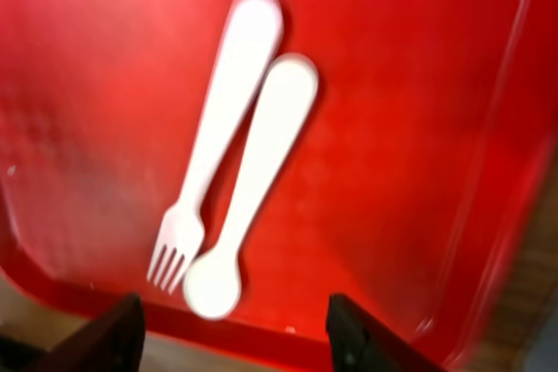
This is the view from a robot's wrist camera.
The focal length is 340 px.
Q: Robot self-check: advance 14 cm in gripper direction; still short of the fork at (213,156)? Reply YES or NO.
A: NO
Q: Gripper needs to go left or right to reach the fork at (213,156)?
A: left
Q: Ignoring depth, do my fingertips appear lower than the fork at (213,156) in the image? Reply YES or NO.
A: YES
